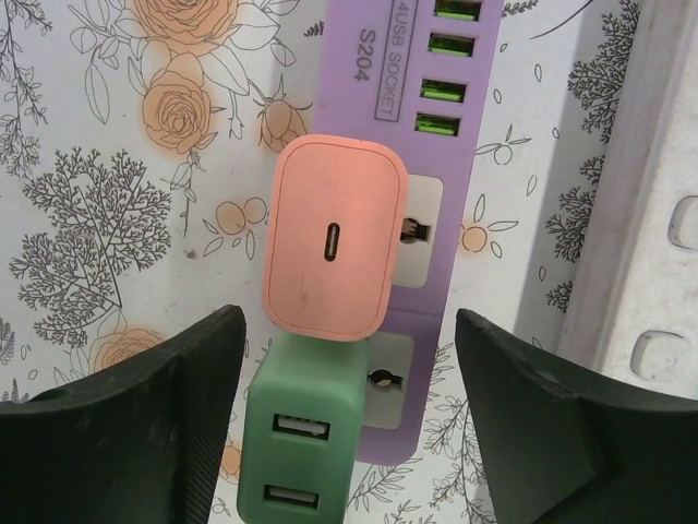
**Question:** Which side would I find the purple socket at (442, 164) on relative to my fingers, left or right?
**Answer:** right

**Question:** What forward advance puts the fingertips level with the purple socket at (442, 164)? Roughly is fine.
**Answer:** ~2 centimetres

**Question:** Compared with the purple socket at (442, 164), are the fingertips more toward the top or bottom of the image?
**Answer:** bottom

